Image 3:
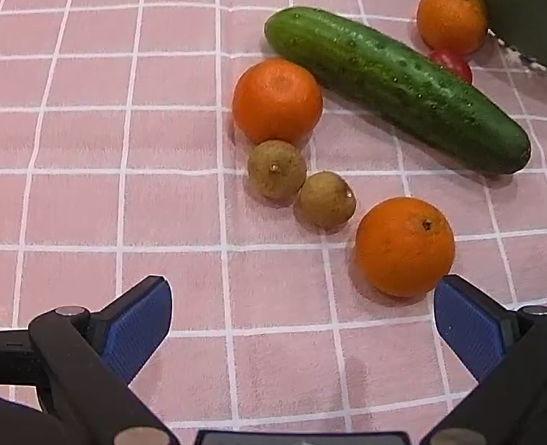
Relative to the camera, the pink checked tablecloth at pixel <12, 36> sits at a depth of 28.1 cm.
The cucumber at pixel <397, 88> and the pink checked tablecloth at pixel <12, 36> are 22.5 cm apart.
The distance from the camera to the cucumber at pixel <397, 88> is 26.2 cm.
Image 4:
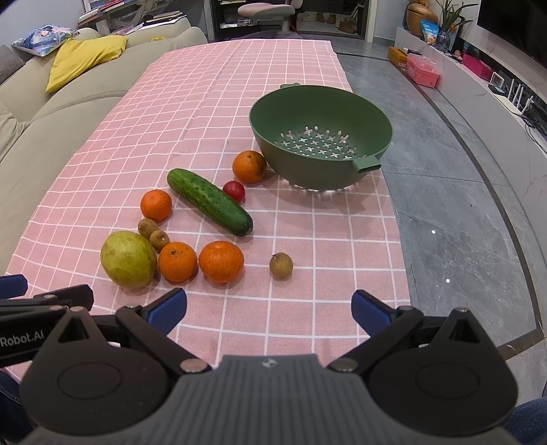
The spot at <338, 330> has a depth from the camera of 24.5 cm.
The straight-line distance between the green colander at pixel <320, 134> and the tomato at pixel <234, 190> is 20.0 cm.
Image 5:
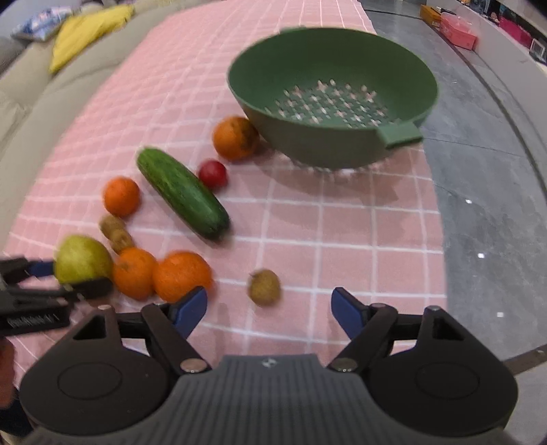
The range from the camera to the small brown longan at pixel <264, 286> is 17.9 cm.
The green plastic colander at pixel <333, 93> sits 28.6 cm from the camera.
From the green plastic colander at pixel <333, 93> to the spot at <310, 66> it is 4.5 cm.
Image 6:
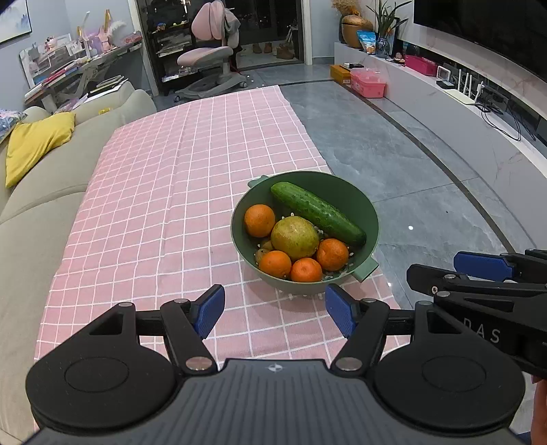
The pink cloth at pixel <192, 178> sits 54.6 cm from the camera.
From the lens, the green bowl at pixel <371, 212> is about 34.0 cm away.
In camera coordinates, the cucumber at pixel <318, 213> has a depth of 35.9 cm.
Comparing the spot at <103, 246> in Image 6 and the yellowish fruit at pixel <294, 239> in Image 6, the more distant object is the spot at <103, 246> in Image 6.
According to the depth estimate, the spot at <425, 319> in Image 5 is 7.4 cm from the camera.
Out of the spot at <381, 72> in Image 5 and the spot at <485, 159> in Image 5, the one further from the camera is the spot at <485, 159> in Image 5.
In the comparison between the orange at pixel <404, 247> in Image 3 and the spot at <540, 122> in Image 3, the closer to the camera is the orange at pixel <404, 247> in Image 3.
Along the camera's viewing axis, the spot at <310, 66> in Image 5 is 26.9 cm out.
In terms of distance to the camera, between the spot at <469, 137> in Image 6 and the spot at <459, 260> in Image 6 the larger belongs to the spot at <469, 137> in Image 6.
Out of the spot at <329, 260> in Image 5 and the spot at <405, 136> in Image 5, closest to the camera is the spot at <405, 136> in Image 5.
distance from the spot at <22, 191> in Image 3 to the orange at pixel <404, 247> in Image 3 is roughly 17.9 cm
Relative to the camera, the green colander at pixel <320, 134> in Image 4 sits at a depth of 41.9 cm.
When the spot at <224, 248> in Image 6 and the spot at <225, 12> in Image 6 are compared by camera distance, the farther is the spot at <225, 12> in Image 6.
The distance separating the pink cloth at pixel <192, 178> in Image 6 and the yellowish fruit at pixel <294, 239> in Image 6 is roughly 32.0 cm.
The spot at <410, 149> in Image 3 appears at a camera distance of 28.2 cm.
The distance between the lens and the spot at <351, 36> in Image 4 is 225.4 cm.
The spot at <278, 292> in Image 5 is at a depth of 18.2 cm.
